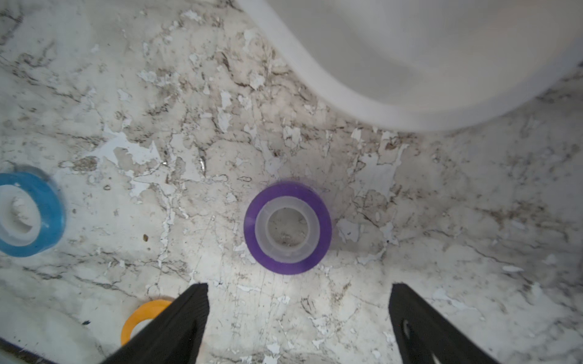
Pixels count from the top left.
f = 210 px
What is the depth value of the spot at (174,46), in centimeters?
12.1 centimeters.
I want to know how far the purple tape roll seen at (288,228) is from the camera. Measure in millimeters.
The depth is 133 millimeters.
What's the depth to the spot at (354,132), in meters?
The depth is 0.121 meters.
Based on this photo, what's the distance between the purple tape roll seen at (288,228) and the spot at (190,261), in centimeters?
About 7.1 centimeters.
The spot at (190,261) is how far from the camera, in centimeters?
The depth is 14.2 centimeters.
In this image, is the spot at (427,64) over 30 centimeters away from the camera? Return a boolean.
false
